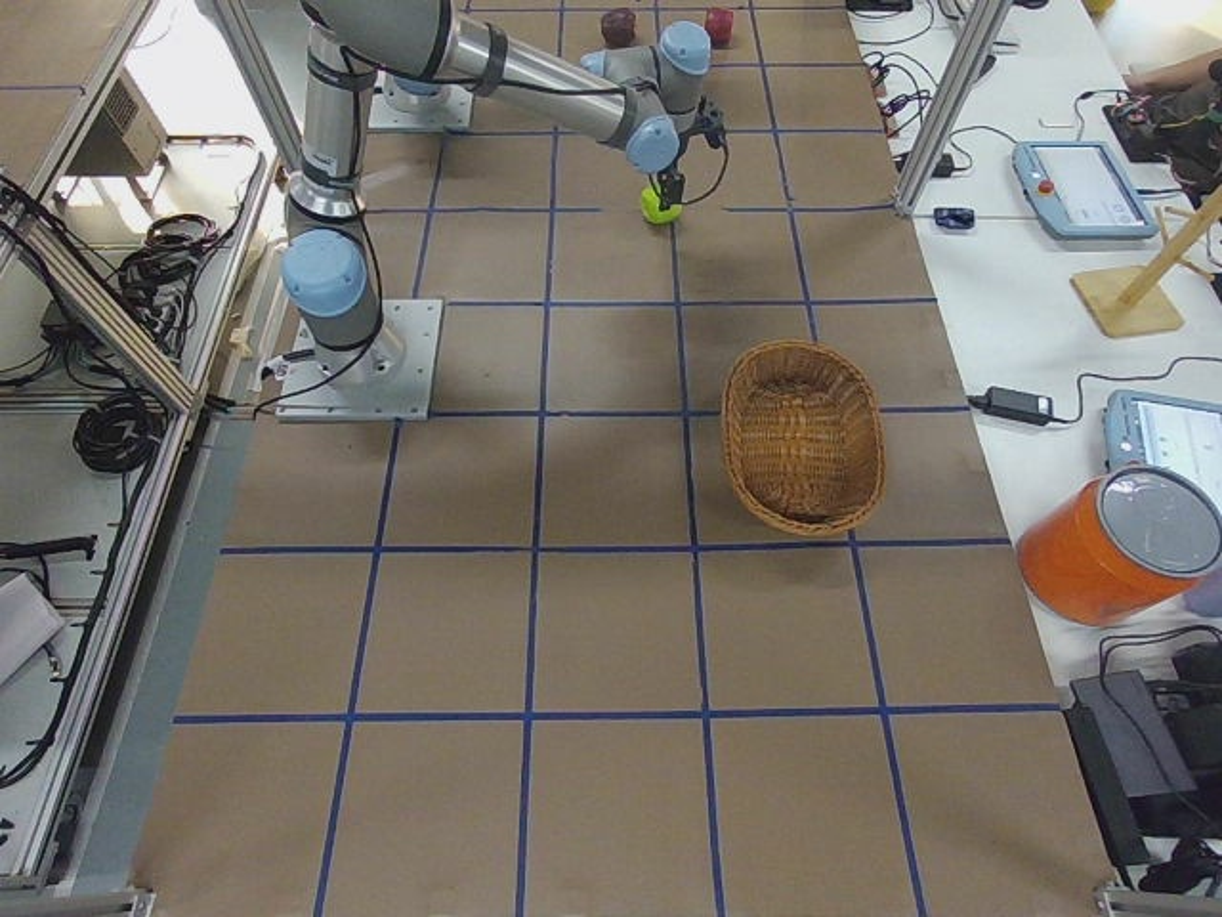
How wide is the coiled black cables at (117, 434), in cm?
20.3
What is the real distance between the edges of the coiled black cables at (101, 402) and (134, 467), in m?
0.236
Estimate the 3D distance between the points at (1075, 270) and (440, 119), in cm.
137.8
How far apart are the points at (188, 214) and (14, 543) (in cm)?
117.2
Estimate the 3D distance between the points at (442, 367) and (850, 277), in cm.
77.6
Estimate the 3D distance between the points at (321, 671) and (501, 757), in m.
0.279
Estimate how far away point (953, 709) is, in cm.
94.5
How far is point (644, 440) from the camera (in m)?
1.158
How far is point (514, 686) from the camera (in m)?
0.966
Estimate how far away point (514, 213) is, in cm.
141.7
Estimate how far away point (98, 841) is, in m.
1.591
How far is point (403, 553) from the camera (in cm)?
106.3
